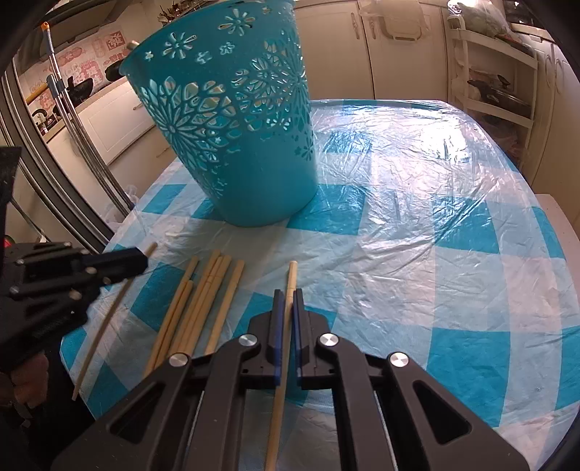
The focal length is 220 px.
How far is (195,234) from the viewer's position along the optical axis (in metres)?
0.196

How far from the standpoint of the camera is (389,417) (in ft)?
0.172

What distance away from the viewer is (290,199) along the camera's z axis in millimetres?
167

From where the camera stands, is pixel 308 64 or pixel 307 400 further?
pixel 308 64

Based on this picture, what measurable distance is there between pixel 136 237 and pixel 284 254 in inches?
7.70

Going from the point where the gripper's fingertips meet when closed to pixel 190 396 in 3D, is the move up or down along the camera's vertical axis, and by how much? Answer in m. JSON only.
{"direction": "down", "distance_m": 0.017}

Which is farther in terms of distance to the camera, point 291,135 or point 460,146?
point 460,146

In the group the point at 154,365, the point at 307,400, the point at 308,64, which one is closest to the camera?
the point at 307,400

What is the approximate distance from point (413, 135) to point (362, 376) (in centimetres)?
25.9

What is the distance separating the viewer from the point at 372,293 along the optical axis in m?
0.120

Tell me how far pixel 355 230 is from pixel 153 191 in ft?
0.964

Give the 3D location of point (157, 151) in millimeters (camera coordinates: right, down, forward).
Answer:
(-767, -527, 1043)

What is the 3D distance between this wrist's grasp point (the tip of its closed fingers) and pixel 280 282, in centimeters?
1.8

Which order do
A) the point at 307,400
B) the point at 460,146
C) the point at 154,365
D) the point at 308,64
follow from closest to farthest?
1. the point at 307,400
2. the point at 154,365
3. the point at 460,146
4. the point at 308,64

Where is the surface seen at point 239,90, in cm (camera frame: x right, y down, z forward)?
(-2.6, -7.9, 9.4)

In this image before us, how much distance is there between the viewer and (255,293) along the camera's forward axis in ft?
0.462

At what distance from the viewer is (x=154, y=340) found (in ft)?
0.433

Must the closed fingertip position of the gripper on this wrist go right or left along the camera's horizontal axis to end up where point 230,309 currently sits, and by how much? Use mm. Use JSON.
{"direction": "left", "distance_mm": 40}

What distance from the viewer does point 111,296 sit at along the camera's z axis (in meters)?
0.172

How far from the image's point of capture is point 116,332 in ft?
0.465

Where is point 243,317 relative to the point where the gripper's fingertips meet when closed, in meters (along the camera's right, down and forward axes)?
(-0.030, 0.010, 0.002)

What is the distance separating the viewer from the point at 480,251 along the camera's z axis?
0.363 feet

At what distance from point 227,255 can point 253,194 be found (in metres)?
0.050

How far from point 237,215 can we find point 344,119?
21.4 centimetres

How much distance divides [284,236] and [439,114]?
29.8 centimetres

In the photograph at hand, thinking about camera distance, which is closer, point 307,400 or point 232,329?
point 307,400

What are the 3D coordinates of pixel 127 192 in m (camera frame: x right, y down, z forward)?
(-0.751, -0.232, 0.807)
